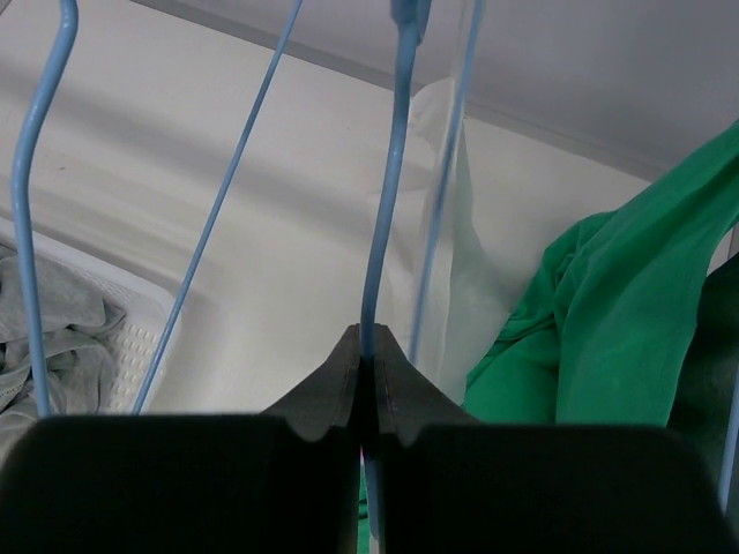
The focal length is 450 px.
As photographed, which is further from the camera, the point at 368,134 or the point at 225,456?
the point at 368,134

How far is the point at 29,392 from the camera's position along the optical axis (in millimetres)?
436

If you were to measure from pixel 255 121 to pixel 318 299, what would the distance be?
0.247 m

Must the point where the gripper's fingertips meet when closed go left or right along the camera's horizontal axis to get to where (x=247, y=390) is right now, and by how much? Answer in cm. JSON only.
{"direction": "left", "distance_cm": 13.3}

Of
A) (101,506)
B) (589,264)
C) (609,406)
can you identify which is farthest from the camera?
(589,264)

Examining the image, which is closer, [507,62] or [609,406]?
[609,406]

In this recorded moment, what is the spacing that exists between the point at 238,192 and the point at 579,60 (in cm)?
40.8

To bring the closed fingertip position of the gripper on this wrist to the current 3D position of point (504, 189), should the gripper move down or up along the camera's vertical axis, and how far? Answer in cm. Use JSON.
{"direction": "up", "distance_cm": 13.1}

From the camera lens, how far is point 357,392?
0.096 metres

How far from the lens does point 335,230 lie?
1.752ft

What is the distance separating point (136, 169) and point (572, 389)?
1.774ft

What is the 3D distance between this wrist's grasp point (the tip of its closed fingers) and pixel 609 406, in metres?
0.185

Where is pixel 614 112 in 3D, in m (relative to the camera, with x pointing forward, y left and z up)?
(0.518, -0.283, 0.198)

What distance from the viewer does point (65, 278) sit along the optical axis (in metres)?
0.440

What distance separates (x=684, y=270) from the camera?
244 millimetres

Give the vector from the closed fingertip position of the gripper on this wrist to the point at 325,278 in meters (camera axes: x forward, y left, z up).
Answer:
(0.370, 0.051, 0.022)

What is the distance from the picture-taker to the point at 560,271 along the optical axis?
1.468ft

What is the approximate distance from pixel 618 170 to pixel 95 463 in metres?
0.649

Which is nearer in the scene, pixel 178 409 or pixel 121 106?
pixel 178 409

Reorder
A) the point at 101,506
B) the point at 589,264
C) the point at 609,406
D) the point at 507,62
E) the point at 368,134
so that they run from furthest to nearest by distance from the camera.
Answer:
1. the point at 368,134
2. the point at 507,62
3. the point at 589,264
4. the point at 609,406
5. the point at 101,506

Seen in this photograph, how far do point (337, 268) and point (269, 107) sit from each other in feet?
0.768

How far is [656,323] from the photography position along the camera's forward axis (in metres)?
0.251

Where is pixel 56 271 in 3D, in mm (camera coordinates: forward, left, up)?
(438, 309, 11)

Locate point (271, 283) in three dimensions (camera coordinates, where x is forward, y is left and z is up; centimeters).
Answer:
(51.9, 11.4, 0.0)

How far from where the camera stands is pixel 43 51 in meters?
0.601

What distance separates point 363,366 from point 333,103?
1.745ft

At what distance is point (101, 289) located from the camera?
18.05 inches
